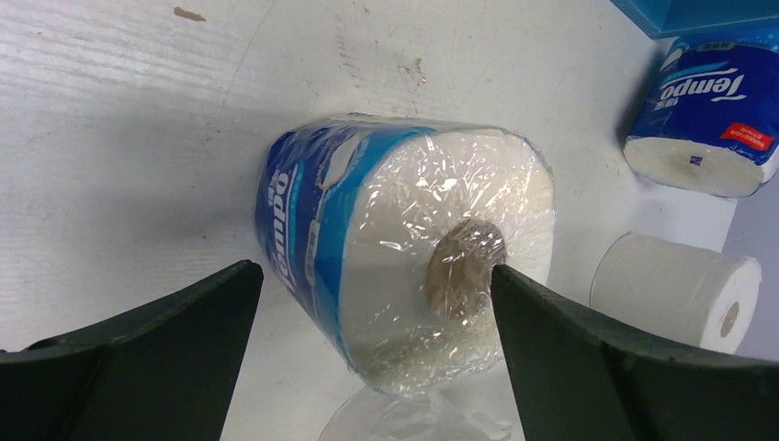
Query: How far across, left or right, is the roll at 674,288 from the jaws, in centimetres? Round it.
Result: right: 26
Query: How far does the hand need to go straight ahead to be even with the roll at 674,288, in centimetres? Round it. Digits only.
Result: 10
